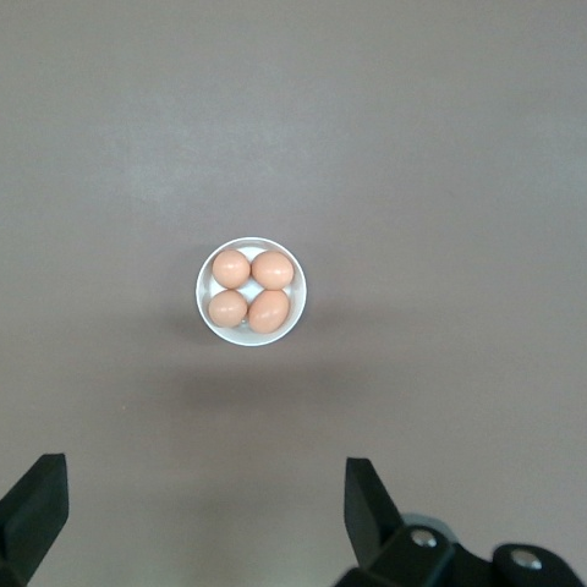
The TCP must translate sideways to align with the bowl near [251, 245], by 1.0 in right.
To be level with the topmost egg near [231, 265], the gripper must still advance 13.7 in.
To center the topmost egg near [231, 265] on the tool axis, the gripper moves 0.1 in right and 2.0 in up.
The gripper-frame vertical offset from the gripper line to the bowl comes out to 2.9 in up.
